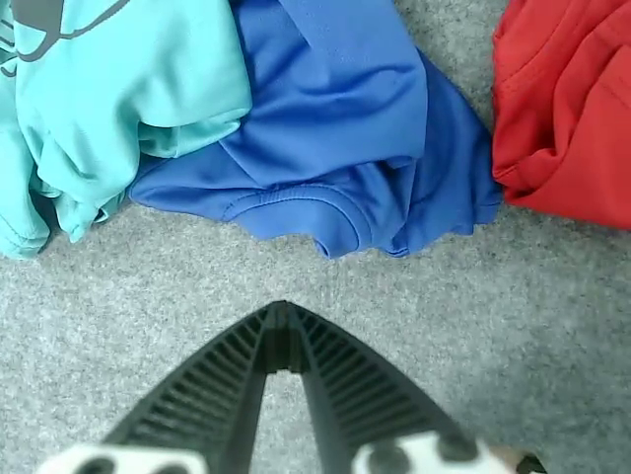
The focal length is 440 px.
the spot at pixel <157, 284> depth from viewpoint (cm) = 26.9
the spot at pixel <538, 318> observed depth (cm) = 23.4
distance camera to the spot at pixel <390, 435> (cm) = 8.0
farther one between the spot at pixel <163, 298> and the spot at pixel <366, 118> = spot at pixel <163, 298>
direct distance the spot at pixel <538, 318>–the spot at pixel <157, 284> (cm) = 21.5
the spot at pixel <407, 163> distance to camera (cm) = 20.2
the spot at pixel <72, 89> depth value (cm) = 19.9
